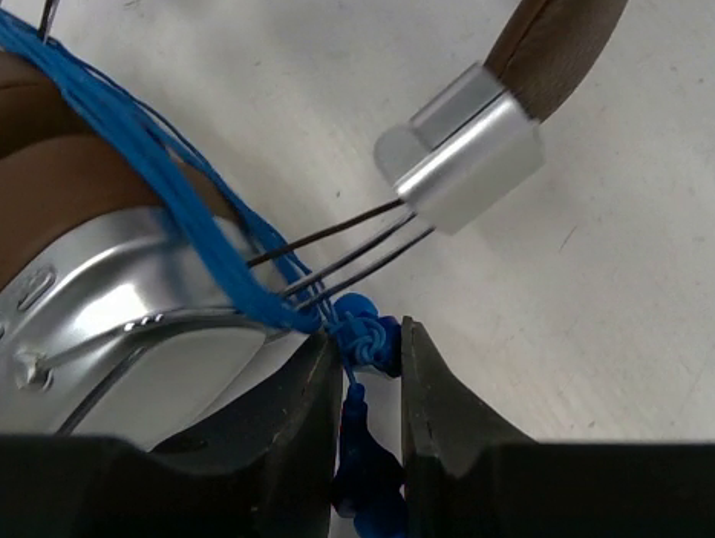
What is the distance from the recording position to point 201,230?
0.381ft

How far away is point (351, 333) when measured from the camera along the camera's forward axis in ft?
0.427

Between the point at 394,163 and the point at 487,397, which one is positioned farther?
the point at 487,397

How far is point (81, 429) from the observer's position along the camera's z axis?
12.0 cm

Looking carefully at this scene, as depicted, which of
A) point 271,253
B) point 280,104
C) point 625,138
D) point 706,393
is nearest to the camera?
point 271,253

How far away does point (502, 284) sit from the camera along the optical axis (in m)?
0.167

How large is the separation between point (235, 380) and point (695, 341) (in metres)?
0.126

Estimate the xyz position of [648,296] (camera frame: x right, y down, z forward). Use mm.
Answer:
(79, 8, 158)

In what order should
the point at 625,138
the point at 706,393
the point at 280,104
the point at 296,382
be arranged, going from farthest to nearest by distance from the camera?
the point at 280,104 > the point at 625,138 > the point at 706,393 > the point at 296,382

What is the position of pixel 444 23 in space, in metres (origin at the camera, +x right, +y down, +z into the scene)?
(0.029, -0.081, 0.195)

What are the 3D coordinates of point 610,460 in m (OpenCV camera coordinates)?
(0.014, 0.011, 0.032)

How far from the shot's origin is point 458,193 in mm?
119

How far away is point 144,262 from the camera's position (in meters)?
0.112

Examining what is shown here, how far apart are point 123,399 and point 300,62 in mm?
126

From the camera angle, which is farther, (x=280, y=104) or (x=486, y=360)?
(x=280, y=104)

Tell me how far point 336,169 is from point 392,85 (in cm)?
3.4

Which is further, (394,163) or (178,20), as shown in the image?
(178,20)

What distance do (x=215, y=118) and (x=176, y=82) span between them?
0.022 metres

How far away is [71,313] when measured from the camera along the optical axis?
11.0 cm

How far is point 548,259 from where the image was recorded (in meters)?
0.166

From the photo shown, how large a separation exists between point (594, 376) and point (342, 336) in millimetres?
71

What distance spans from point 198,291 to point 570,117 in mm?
123

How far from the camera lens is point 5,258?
4.38 inches
